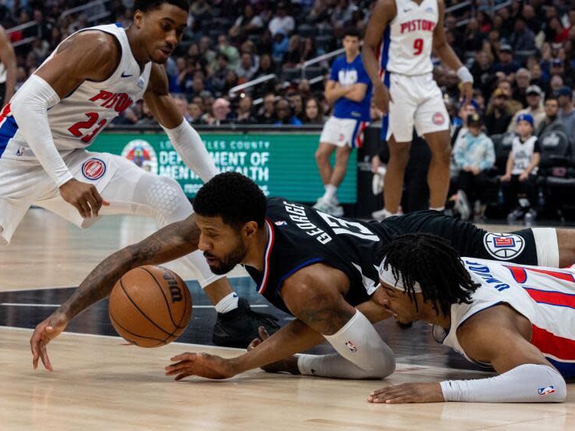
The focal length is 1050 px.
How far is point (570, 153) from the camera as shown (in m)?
13.3

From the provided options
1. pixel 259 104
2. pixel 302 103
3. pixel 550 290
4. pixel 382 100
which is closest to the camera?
pixel 550 290

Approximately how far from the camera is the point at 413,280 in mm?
3689

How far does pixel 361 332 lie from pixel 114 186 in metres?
1.72

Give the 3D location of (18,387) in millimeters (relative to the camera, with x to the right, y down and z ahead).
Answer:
(-972, 622, 3809)

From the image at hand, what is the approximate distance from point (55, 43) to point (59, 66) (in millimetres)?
19359

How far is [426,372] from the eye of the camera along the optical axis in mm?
4269

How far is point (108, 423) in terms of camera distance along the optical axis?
3.19 m

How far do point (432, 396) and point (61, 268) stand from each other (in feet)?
16.5

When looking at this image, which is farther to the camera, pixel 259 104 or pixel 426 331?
pixel 259 104

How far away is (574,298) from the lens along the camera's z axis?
3950mm

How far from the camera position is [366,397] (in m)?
3.73

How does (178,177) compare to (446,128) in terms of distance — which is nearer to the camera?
(446,128)

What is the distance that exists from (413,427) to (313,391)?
74 centimetres

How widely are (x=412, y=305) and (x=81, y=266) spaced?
495cm

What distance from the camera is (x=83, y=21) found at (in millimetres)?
23753

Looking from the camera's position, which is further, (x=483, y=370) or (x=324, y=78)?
(x=324, y=78)

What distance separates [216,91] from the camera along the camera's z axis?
1945 cm

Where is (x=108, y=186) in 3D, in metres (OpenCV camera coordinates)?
(-0.87, -0.14, 5.09)

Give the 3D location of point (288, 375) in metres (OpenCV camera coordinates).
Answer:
(0.00, 0.65, 4.25)

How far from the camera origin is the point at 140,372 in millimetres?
4227

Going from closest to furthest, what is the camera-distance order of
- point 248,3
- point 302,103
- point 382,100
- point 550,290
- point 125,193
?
point 550,290 → point 125,193 → point 382,100 → point 302,103 → point 248,3

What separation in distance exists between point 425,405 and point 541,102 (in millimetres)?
11840
